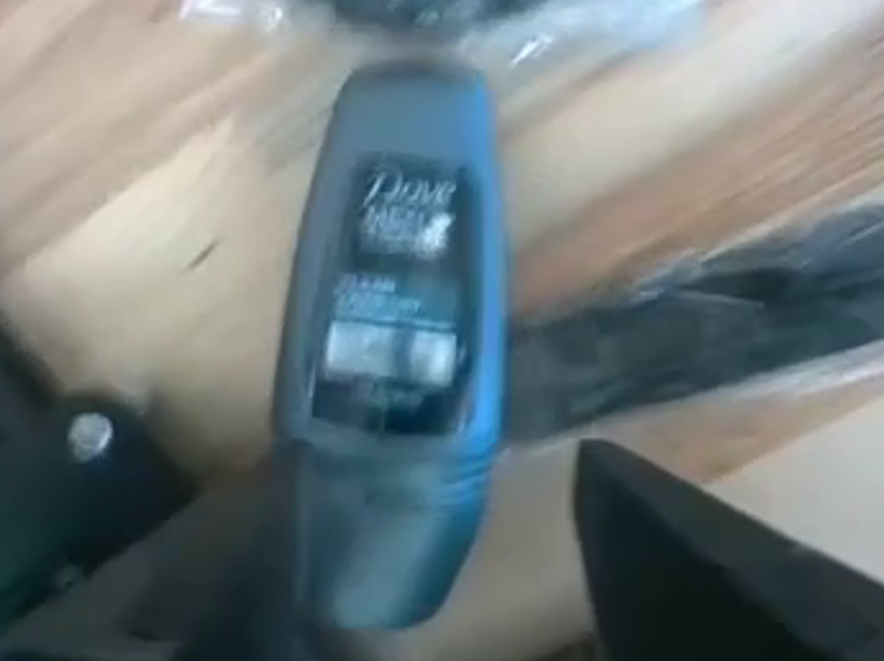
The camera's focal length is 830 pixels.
Relative to the gripper's fingertips, the dark grey Dove roll-on bottle at 393,339 is positioned 1 centimeter left, 0 centimeters up and 5 centimeters forward.
